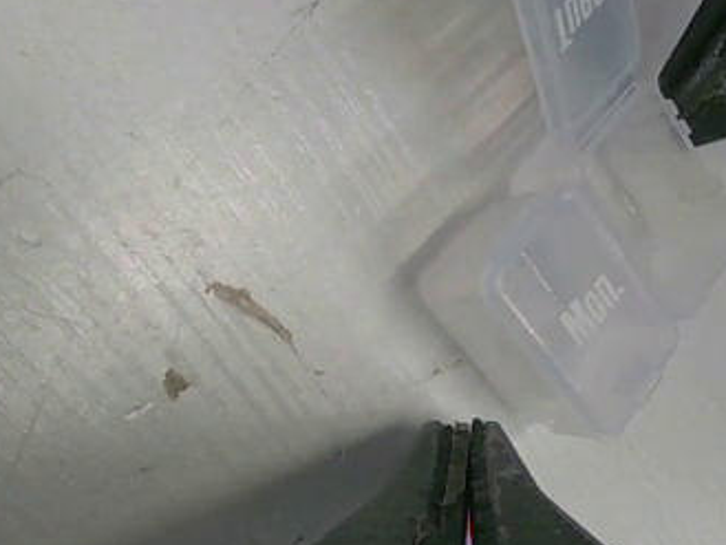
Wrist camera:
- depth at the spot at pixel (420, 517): 0.096 metres
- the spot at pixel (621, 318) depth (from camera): 0.155 metres
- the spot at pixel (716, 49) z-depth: 0.150 metres
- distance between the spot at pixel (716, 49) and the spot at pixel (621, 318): 0.051 metres
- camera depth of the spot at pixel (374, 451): 0.145 metres
